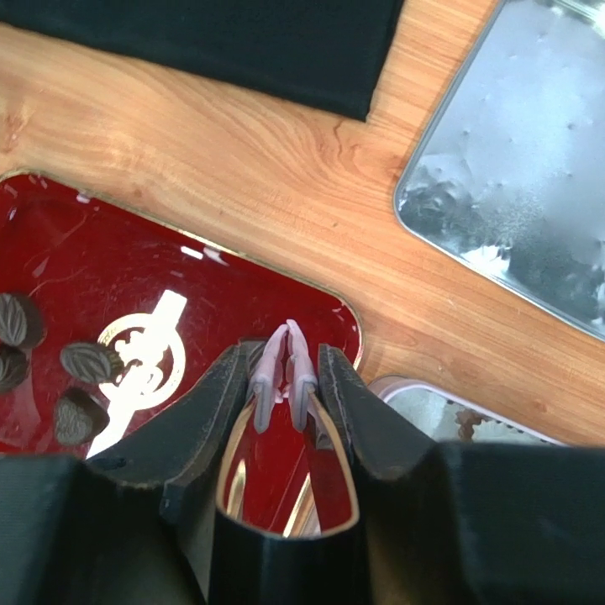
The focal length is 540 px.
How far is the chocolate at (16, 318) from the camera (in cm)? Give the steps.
Physical size ≈ 3.1 cm
Edge pixels: (16, 293), (16, 346)
Size in the image = 346 - 293 = 53 px
Depth = focal length · physical size / size in the image = 540 · 3.1 / 53 = 31.6 cm
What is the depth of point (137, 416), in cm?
32.2
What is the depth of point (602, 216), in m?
0.330
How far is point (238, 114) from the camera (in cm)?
33.8
